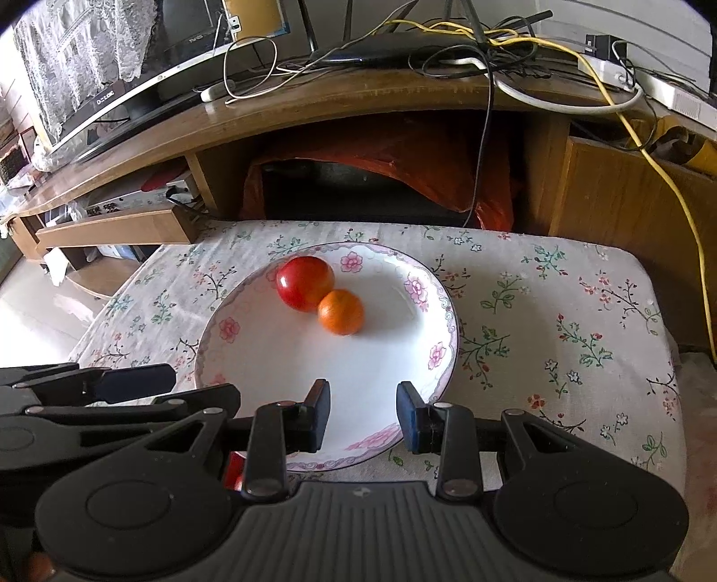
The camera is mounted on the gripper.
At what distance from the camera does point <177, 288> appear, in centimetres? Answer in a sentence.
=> Looking through the camera, point <177, 288> is about 32.6 centimetres away.
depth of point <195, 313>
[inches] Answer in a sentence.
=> The z-distance from the camera to point <195, 313> is 11.7 inches.
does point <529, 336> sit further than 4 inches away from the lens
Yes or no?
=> Yes
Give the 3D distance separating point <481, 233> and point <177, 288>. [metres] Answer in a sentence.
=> The Euclidean distance from point <481, 233> to point <177, 288> measures 0.319 metres.
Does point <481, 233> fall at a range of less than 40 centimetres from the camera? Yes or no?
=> Yes
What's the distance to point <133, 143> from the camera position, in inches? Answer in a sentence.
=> Seen from the camera, point <133, 143> lies at a depth of 15.3 inches.
